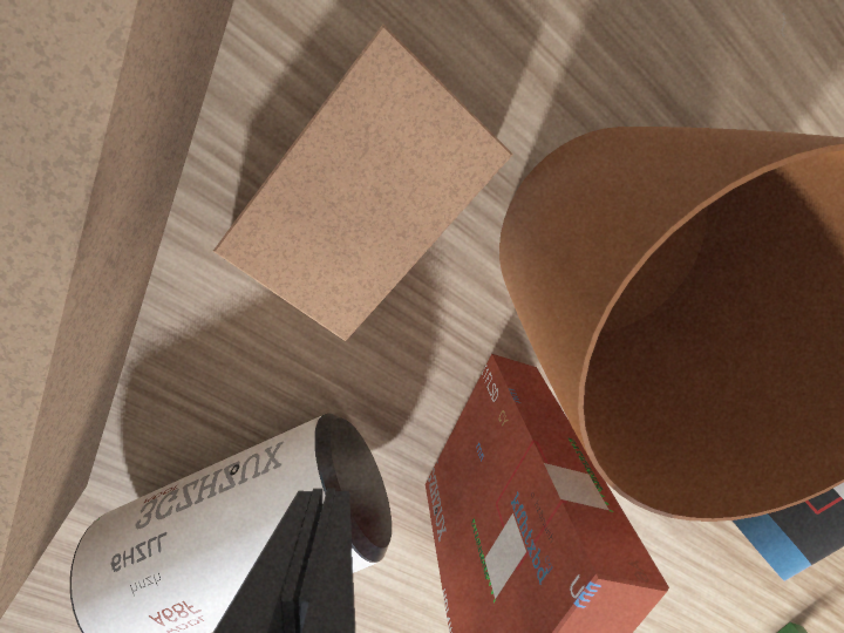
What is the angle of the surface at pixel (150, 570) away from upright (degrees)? 48°.
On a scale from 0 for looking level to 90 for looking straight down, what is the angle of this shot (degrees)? 63°.
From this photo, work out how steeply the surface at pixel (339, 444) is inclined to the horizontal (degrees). 90°.
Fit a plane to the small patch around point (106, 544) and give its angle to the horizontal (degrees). 72°.
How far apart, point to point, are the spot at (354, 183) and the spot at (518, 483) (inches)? 5 inches.
